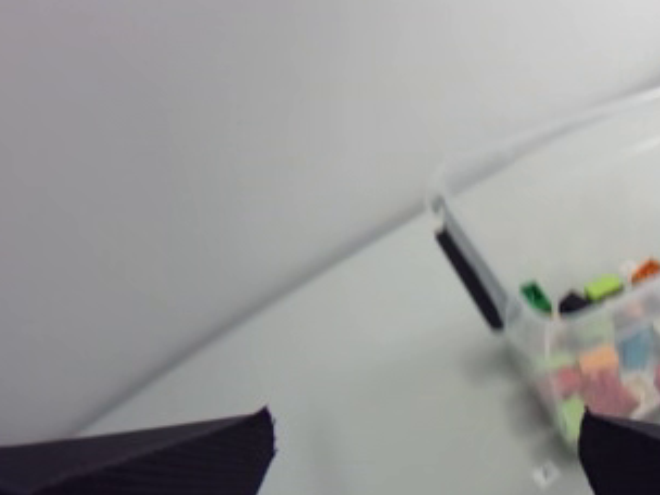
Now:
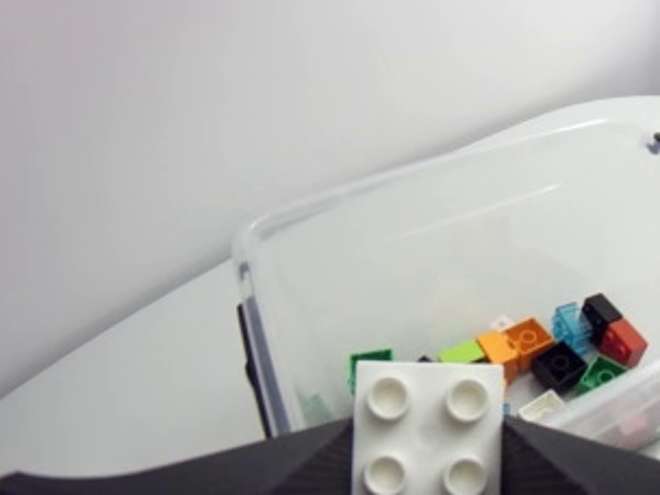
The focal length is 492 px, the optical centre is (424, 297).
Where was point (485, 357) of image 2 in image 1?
[622, 286]
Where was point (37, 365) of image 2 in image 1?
[196, 347]
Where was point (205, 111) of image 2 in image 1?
[350, 111]
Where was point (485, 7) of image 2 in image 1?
[572, 9]
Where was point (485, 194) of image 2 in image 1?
[609, 149]
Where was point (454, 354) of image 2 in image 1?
[599, 285]
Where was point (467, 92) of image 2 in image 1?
[567, 85]
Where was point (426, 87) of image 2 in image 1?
[533, 83]
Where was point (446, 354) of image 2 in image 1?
[591, 286]
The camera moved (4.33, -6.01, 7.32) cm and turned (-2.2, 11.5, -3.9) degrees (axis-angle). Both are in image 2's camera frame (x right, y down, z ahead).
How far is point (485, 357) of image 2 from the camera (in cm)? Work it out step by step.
Match in image 1: (622, 286)
Lens distortion: too large to triangulate
Estimated depth ≈ 36.6 cm
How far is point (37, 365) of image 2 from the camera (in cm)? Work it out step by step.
Match in image 1: (196, 347)
Lens distortion: too large to triangulate
Estimated depth ≈ 43.6 cm
